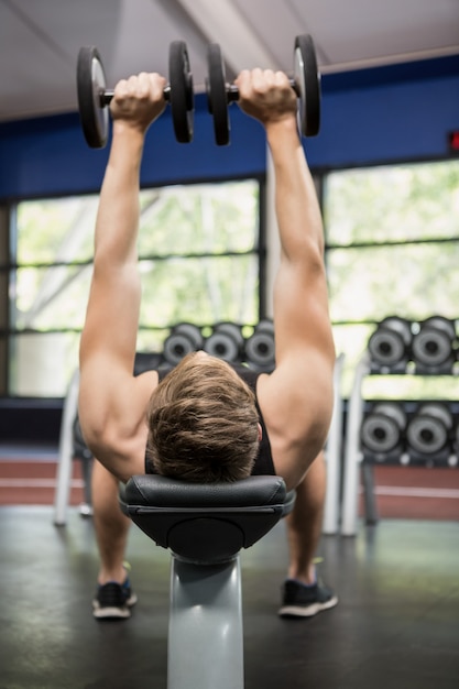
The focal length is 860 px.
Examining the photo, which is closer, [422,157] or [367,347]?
[367,347]

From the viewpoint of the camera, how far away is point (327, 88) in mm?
6859

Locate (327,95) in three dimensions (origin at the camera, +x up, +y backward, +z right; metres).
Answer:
(2.02, -6.92, 0.79)

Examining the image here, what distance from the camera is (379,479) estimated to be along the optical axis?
5.67 meters

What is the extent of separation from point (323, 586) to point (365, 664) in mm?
526

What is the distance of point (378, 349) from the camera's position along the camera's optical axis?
3.82 m

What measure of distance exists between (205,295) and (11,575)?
6699 millimetres

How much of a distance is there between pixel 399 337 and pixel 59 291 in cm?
552

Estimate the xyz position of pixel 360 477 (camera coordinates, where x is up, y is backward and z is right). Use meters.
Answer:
(-0.83, -5.39, 0.82)

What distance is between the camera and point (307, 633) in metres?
2.03

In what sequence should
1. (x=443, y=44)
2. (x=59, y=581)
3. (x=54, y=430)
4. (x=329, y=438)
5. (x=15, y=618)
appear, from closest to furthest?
(x=15, y=618) < (x=59, y=581) < (x=329, y=438) < (x=443, y=44) < (x=54, y=430)

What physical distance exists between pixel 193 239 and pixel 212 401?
28.8 ft

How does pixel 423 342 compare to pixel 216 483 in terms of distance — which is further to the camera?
pixel 423 342

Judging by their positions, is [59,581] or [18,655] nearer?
[18,655]

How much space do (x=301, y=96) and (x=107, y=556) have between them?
3.94 ft

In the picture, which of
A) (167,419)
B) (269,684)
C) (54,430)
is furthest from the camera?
(54,430)

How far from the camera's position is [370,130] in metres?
6.77

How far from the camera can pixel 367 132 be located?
6781 millimetres

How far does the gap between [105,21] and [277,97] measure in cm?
487

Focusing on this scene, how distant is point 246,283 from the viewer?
8359mm

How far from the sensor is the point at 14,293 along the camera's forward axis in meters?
8.07

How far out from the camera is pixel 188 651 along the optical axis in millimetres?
1396

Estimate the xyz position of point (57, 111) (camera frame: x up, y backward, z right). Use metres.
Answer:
(2.10, -7.71, -1.55)
